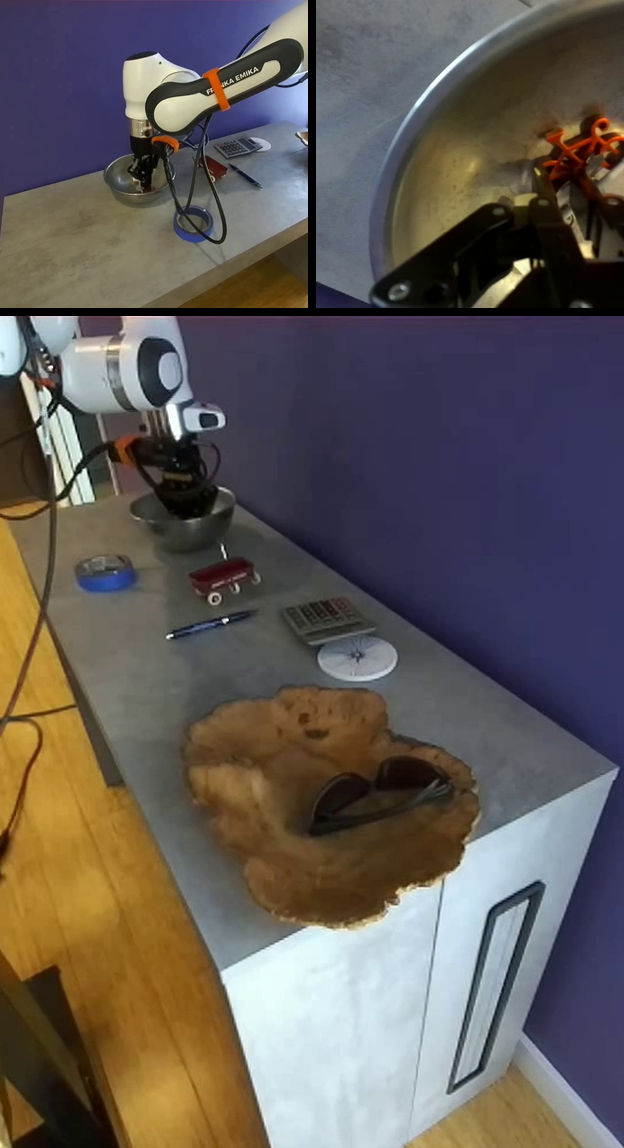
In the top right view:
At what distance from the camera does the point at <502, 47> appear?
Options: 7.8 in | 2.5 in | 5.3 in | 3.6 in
3.6 in

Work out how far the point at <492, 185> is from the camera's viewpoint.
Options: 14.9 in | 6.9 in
6.9 in

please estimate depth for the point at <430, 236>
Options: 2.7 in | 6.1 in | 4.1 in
6.1 in

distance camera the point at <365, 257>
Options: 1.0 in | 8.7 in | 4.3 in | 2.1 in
8.7 in

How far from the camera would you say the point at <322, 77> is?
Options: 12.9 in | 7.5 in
7.5 in

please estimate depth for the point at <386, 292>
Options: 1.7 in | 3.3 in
3.3 in

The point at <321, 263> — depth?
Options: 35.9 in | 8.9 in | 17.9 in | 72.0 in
8.9 in

